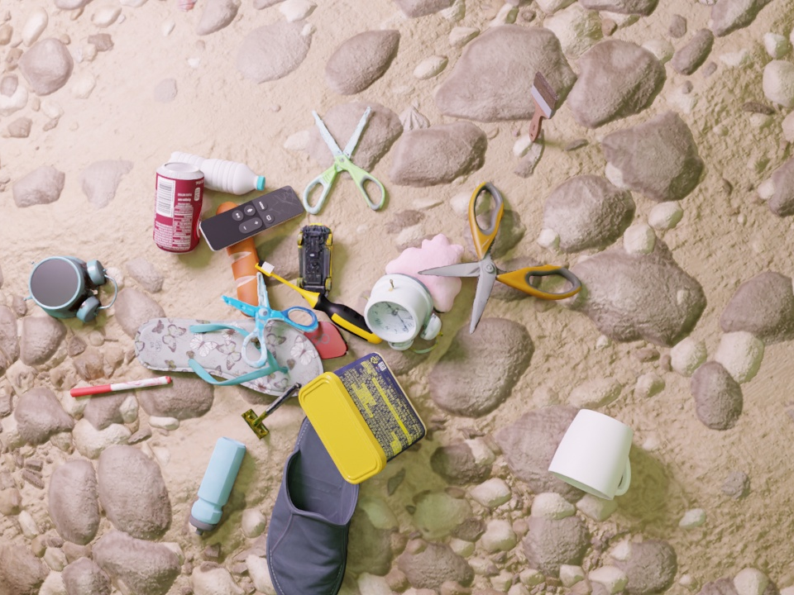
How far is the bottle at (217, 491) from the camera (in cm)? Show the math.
Edges: (235, 439), (200, 533)
True size parallel to the image plane ≈ 13.2 cm
Size in pixels = √((235 - 200)² + (533 - 439)²) = 100 px
Focal length ≈ 760 px
Depth = focal length × true size / size in pixels = 760 × 13.2 / 100 = 100.3 cm
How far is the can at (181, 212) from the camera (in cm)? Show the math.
Edges: (180, 162), (176, 253)
True size parallel to the image plane ≈ 12.3 cm
Size in pixels = √((180 - 176)² + (253 - 162)²) = 91 px
Depth = focal length × true size / size in pixels = 760 × 12.3 / 91 = 102.7 cm
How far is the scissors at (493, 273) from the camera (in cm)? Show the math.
Edges: (476, 187), (574, 295)
True size parallel to the image plane ≈ 19.2 cm
Size in pixels = √((574 - 476)² + (295 - 187)²) = 146 px
Depth = focal length × true size / size in pixels = 760 × 19.2 / 146 = 99.9 cm
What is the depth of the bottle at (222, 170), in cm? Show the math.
Edges: (168, 161), (265, 180)
True size parallel to the image plane ≈ 13.8 cm
Size in pixels = √((265 - 168)² + (180 - 161)²) = 99 px
Depth = focal length × true size / size in pixels = 760 × 13.8 / 99 = 105.9 cm
